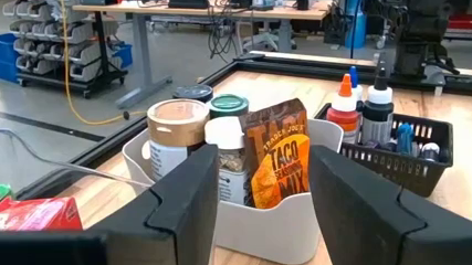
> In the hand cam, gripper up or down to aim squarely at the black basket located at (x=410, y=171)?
down
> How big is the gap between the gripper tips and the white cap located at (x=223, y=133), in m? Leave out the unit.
0.195
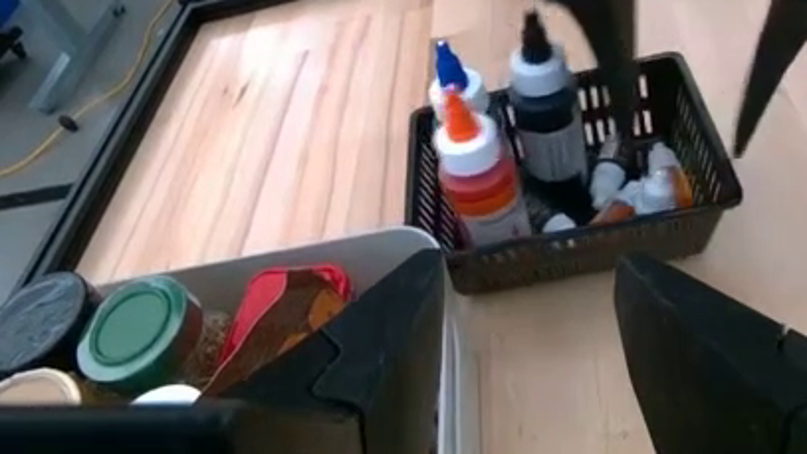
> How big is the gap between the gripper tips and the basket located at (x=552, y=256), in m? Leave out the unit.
0.202
